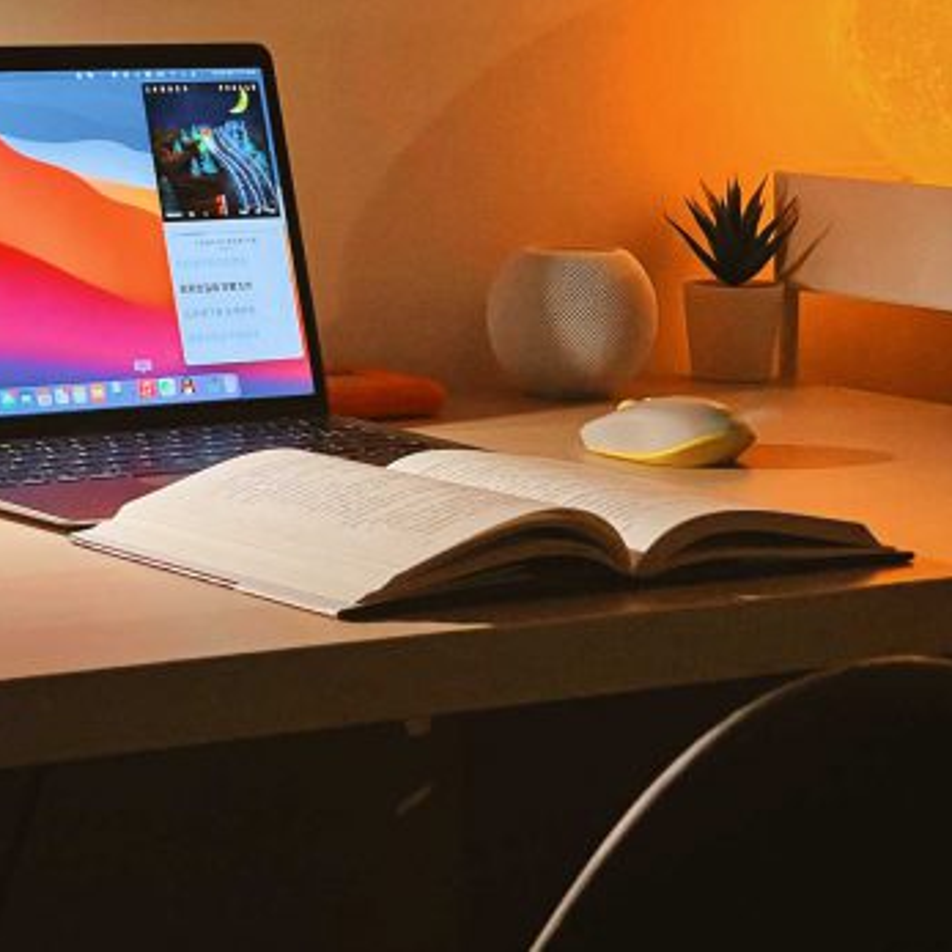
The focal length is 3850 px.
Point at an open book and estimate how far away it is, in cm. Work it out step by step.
Location: (448, 530)
Opposite edges: (86, 530), (901, 555)
Size in pixels = sqrt((901 - 86)^2 + (555 - 530)^2) = 815 px
True size: about 36.9 cm
Distance = focal length * true size / size in pixels = 3850 * 36.9 / 815 = 174.3 cm
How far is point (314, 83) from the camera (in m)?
2.306
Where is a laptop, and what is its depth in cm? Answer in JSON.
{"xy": [58, 270], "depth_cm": 208.0}
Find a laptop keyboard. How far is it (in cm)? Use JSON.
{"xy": [144, 454], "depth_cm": 199.5}
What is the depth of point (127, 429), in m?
2.071
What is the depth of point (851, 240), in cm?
234.1
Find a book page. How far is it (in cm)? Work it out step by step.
Location: (314, 522)
Opposite edges: (78, 539), (582, 517)
Size in pixels = sqrt((582 - 78)^2 + (539 - 517)^2) = 504 px
True size: about 23.0 cm
Distance = focal length * true size / size in pixels = 3850 * 23.0 / 504 = 175.7 cm
